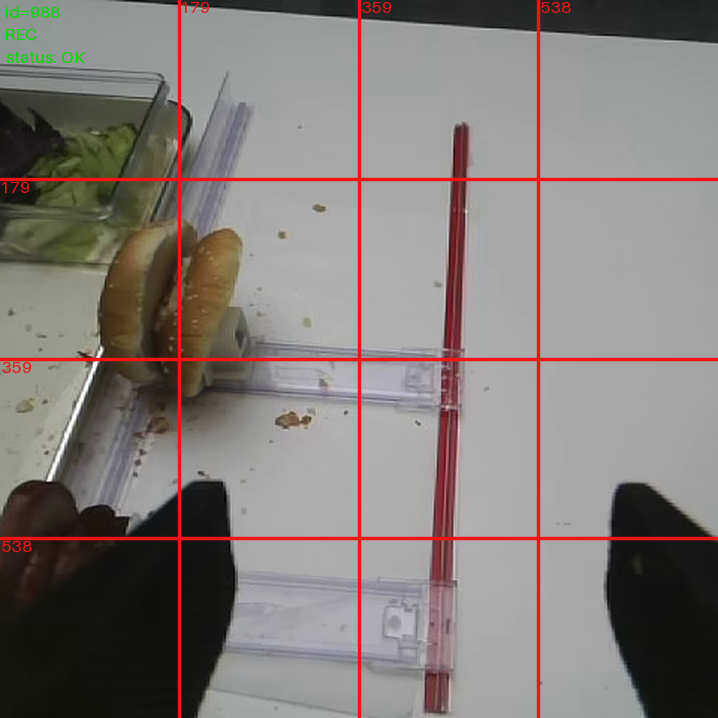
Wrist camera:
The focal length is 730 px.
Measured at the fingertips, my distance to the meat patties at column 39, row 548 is 22.7cm.
